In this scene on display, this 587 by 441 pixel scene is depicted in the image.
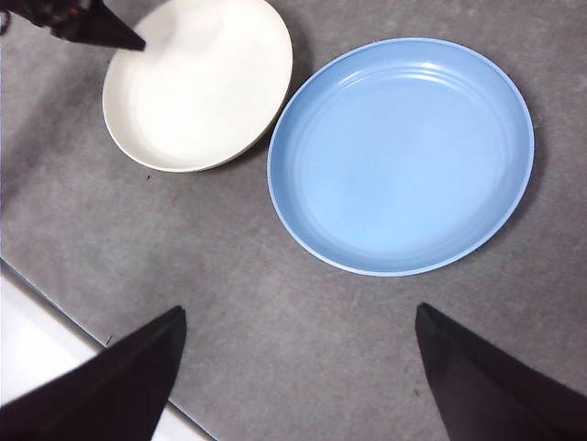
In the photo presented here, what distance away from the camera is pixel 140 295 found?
0.379 m

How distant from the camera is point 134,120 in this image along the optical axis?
1.410 ft

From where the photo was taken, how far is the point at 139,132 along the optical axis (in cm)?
42.2

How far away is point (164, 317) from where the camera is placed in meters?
0.112

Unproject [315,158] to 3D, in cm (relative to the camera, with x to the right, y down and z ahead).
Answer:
(1.2, -5.3, 35.9)

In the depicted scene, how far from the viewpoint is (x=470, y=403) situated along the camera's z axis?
3.57 inches

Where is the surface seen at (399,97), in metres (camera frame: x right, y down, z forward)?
(0.084, -0.103, 0.352)

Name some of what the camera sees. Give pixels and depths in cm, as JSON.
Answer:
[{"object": "blue plate", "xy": [398, 156], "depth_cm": 33.8}, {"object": "white plate", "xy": [197, 83], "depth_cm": 42.6}]

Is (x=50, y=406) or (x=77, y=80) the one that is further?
(x=77, y=80)

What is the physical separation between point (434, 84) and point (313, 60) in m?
0.121

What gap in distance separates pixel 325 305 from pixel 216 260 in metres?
0.107

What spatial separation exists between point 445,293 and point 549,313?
66mm

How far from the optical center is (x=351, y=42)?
393mm

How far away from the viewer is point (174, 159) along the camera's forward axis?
39.8cm

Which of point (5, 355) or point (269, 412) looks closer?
point (269, 412)

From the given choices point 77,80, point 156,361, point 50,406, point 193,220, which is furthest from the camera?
point 77,80

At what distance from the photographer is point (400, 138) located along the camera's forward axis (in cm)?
34.2

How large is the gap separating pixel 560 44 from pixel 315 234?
0.811ft
